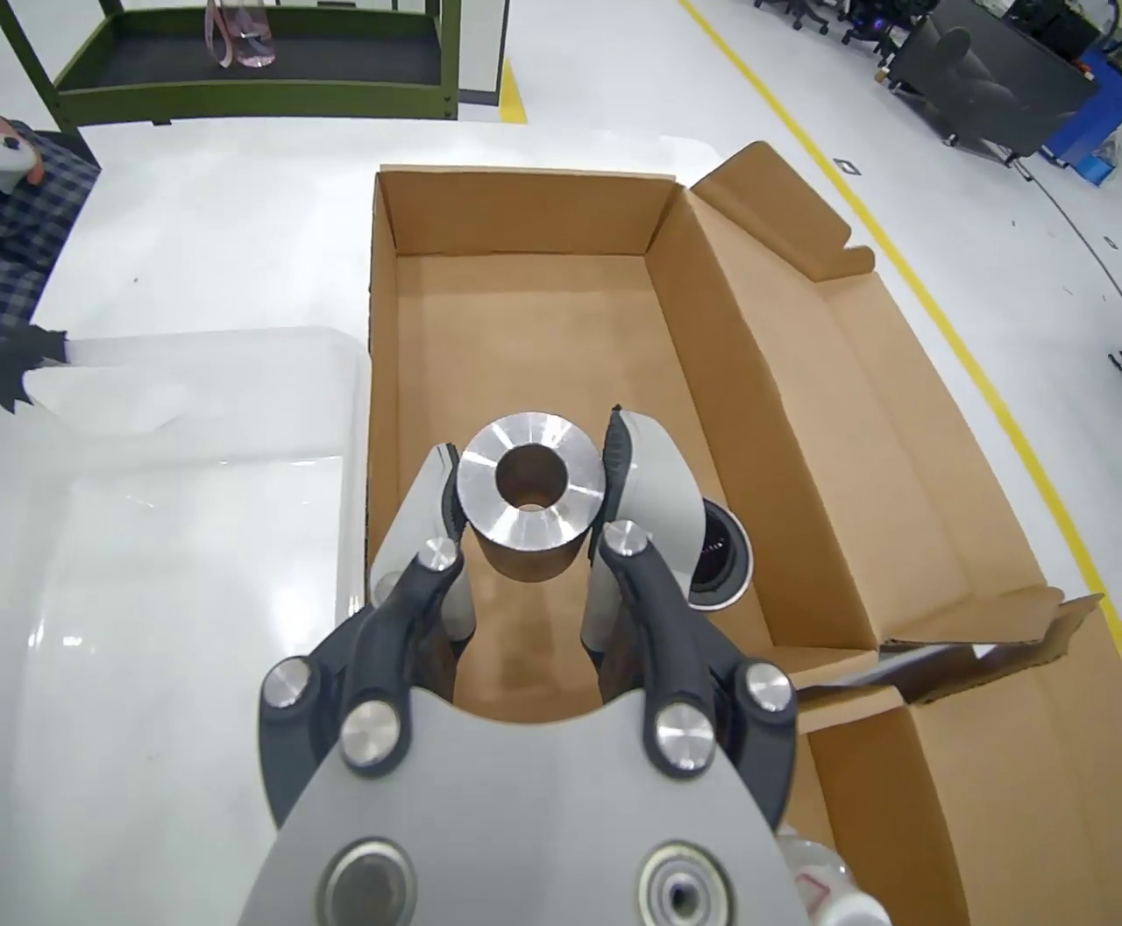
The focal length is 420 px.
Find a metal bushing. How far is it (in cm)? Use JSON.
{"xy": [531, 473], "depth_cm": 12.0}
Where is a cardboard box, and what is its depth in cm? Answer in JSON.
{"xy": [722, 309], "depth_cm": 26.4}
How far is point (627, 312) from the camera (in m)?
0.320
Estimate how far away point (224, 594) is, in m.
0.210
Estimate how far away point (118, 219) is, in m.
0.304
